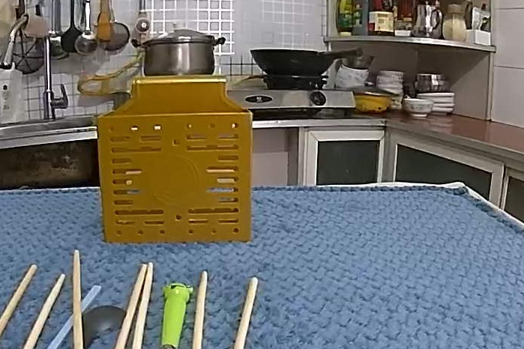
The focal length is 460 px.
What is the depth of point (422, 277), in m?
0.40
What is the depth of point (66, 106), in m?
1.56
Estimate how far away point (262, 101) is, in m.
1.44
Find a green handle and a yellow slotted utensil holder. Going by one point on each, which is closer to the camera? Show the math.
Green handle: at (176, 293), depth: about 33.9 cm
Yellow slotted utensil holder: at (176, 150), depth: about 43.2 cm
Compare the depths: 33.9 < 43.2
Closer to the camera: green handle
